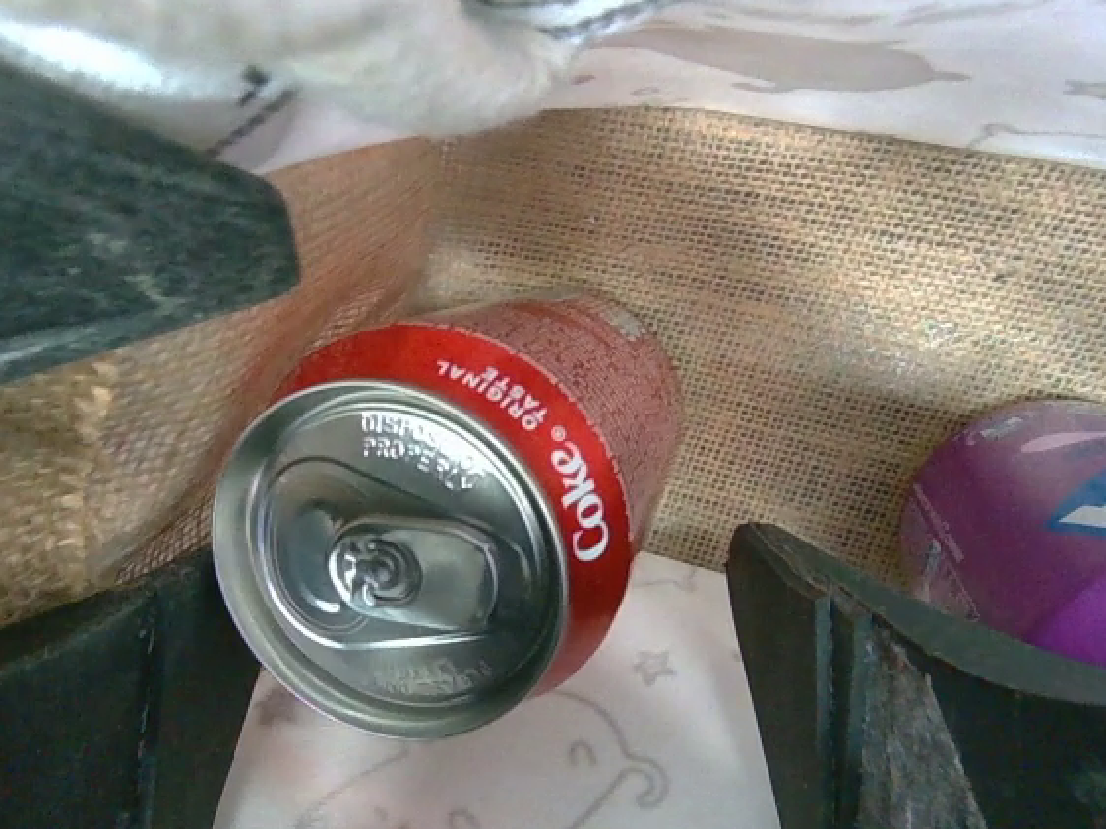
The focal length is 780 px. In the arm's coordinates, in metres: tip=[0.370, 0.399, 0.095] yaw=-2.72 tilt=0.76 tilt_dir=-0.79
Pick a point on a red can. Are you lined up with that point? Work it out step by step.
Red can: pixel (561, 381)
Spot straight below the gripper: (506, 535)
Gap right in the image: about 0.017 m
Gap up in the image: about 0.032 m
Image right, in the arm's axes = (cos(yaw), sin(yaw)) = (cos(-2.72), sin(-2.72)) = (-0.912, -0.409)
Image up, in the arm's axes = (-sin(yaw), cos(yaw)) = (0.409, -0.912)
Move = gap right * image right + gap up * image up = 0.017 * (-0.912, -0.409) + 0.032 * (0.409, -0.912) = (-0.002, -0.036) m
New position = tip + move = (0.370, 0.399) + (-0.002, -0.036) = (0.368, 0.363) m
Distance to move = sqrt((-0.002)^2 + (-0.036)^2) = 0.036 m
Lined up (within 0.02 m)? 0.036 >= 0.02, so no
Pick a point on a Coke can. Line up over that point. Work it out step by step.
Coke can: pixel (435, 510)
Spot straight below the gripper: (506, 535)
Gap right in the image: about 0.005 m (as if seen from straight overhead; perspective puts the point's pixel left of the landing spot)
Gap up in the image: about 0.015 m
Image right, in the arm's axes = (cos(yaw), sin(yaw)) = (cos(-2.72), sin(-2.72)) = (-0.912, -0.409)
Image up, in the arm's axes = (-sin(yaw), cos(yaw)) = (0.409, -0.912)
Move = gap right * image right + gap up * image up = 0.005 * (-0.912, -0.409) + 0.015 * (0.409, -0.912) = (0.002, -0.016) m
New position = tip + move = (0.370, 0.399) + (0.002, -0.016) = (0.372, 0.383) m
Distance to move = sqrt(0.002^2 + (-0.016)^2) = 0.016 m
Already lined up (within 0.02 m)? 0.016 < 0.02, so yes
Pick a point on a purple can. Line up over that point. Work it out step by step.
Purple can: pixel (1040, 520)
Spot straight below the gripper: (506, 535)
Gap right in the image: about 0.090 m
Gap up in the image: about 0.011 m
Image right, in the arm's axes = (cos(yaw), sin(yaw)) = (cos(-2.72), sin(-2.72)) = (-0.912, -0.409)
Image up, in the arm's axes = (-sin(yaw), cos(yaw)) = (0.409, -0.912)
Move = gap right * image right + gap up * image up = 0.090 * (-0.912, -0.409) + 0.011 * (0.409, -0.912) = (-0.078, -0.047) m
New position = tip + move = (0.370, 0.399) + (-0.078, -0.047) = (0.292, 0.352) m
Distance to move = sqrt((-0.078)^2 + (-0.047)^2) = 0.091 m
Already lined up (within 0.02 m)? 0.091 >= 0.02, so no
